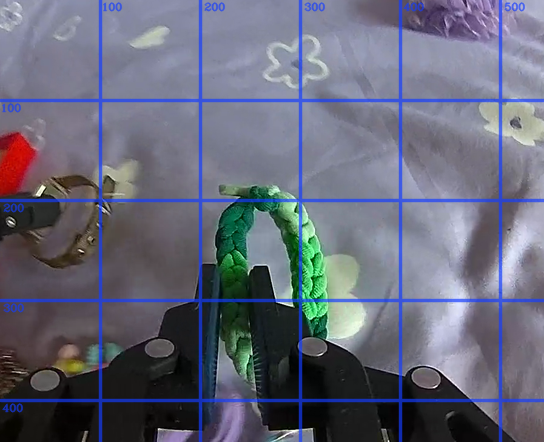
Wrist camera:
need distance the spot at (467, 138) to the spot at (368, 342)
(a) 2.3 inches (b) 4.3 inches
b
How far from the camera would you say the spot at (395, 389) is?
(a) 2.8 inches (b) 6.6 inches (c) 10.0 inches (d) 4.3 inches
a
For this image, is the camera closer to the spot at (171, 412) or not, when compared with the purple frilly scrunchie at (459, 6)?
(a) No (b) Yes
b
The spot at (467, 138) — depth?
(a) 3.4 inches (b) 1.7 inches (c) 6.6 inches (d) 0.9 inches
c
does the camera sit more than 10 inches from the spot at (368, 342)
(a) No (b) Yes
a
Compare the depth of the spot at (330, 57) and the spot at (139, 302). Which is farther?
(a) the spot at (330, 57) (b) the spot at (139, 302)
a
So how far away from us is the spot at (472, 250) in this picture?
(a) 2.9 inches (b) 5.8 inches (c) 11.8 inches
b
